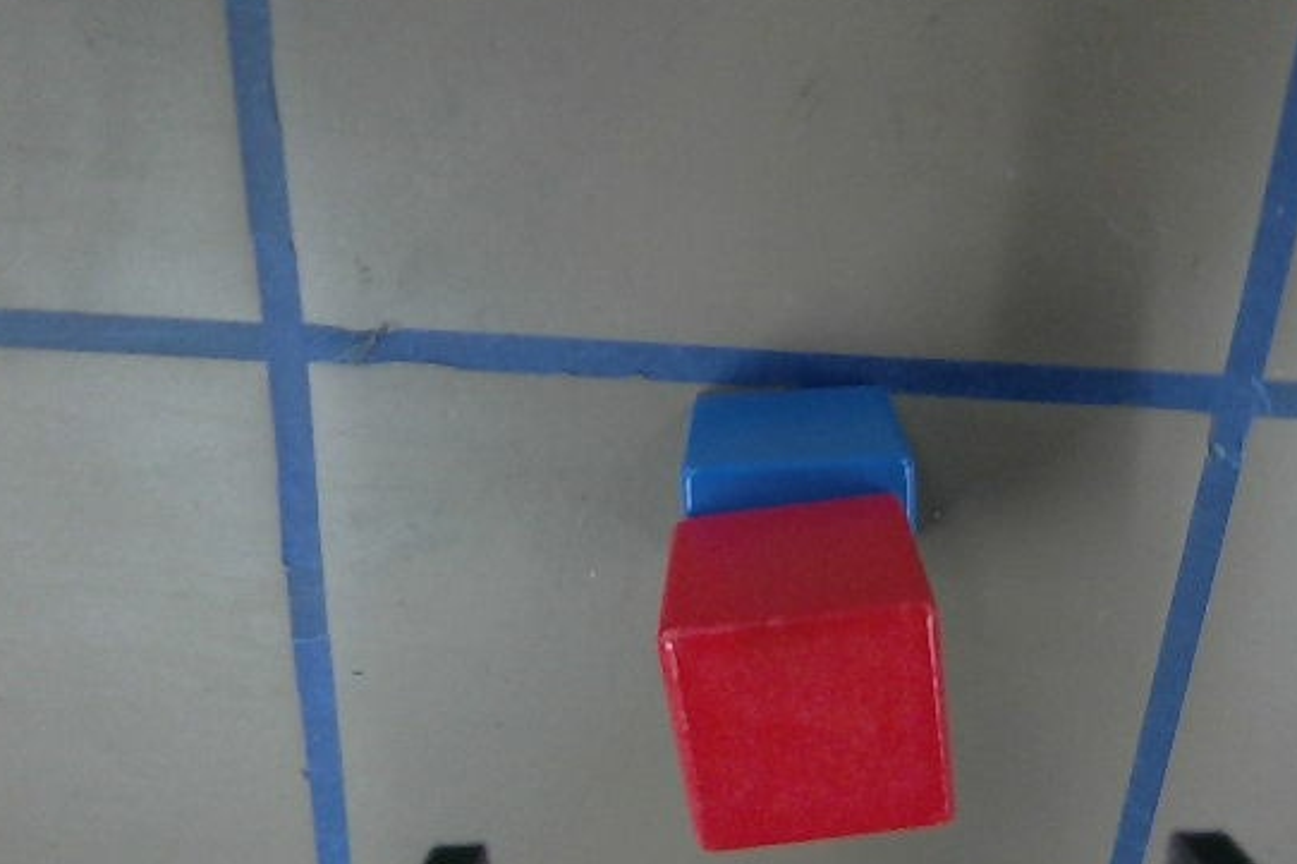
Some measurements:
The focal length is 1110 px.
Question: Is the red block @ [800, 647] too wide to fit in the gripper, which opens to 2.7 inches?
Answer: no

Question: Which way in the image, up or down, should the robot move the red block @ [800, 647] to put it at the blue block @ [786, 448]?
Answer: up

